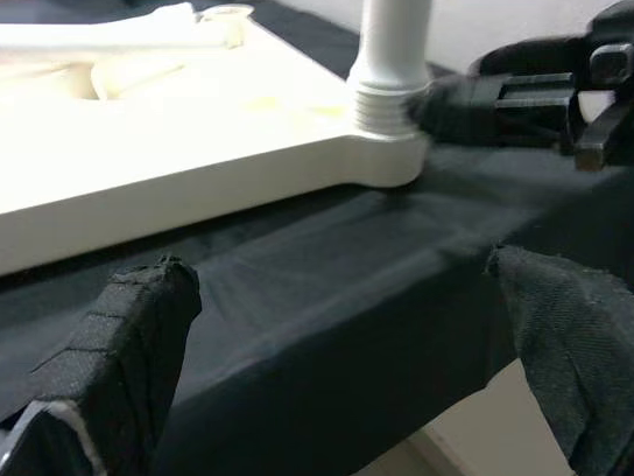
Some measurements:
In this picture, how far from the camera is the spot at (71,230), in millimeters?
255 mm.
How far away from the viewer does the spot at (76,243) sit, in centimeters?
25.8 cm.
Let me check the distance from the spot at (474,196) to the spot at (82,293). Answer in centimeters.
22.6 cm.
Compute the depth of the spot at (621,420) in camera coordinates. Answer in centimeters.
6.5 cm.
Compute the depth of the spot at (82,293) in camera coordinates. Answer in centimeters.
23.0 cm.
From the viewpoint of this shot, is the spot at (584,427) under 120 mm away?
Yes.
